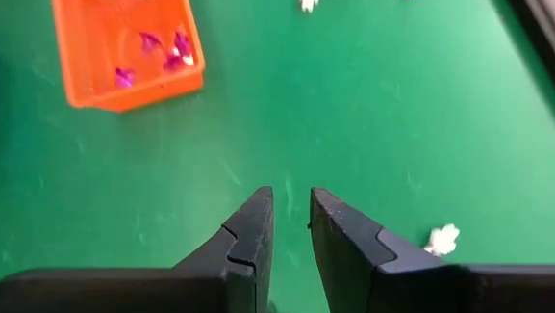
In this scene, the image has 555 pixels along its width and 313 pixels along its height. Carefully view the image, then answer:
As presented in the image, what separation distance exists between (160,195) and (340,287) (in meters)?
0.238

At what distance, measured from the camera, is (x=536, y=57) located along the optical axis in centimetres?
30.8

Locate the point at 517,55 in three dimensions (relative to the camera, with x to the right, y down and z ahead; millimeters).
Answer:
(235, -99, 309)

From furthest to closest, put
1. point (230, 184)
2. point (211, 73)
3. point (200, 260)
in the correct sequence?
point (211, 73), point (230, 184), point (200, 260)

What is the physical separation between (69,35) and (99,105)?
6.8 cm

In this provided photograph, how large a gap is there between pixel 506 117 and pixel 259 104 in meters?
0.232

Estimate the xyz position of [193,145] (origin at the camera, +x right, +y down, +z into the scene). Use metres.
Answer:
(-0.079, -0.010, 0.292)

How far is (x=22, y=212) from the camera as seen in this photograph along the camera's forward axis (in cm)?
27.9

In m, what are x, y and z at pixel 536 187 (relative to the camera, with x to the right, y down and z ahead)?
(0.228, 0.027, 0.281)

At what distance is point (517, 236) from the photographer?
0.272 m

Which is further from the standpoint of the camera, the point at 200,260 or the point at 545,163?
the point at 545,163

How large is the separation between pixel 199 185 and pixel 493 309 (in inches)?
10.45

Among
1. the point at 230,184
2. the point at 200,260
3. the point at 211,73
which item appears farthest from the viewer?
the point at 211,73

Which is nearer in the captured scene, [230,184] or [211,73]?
[230,184]

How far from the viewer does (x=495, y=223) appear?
0.899 ft

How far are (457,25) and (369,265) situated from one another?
1.117 ft

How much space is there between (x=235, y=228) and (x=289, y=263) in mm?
209

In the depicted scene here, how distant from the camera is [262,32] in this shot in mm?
318

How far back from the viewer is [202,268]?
5.7 centimetres

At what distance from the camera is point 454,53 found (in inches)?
12.22

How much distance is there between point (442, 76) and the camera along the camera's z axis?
1.001 feet

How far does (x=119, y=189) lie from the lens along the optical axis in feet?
0.930

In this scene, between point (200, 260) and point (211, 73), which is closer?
point (200, 260)
